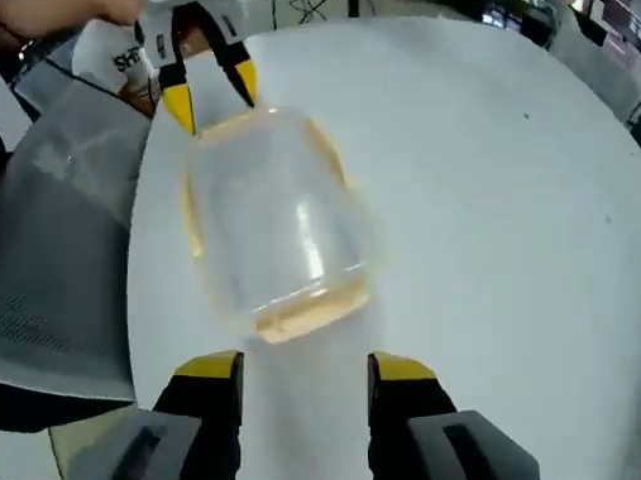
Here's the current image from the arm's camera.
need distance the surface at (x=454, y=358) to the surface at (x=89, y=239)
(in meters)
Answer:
Approx. 0.393 m
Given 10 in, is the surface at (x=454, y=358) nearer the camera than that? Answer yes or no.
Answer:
Yes
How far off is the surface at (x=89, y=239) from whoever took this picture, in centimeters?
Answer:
Approx. 22.9 cm
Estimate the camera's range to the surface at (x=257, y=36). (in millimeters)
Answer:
Approx. 507 mm
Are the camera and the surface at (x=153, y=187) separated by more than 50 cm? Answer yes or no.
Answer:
No
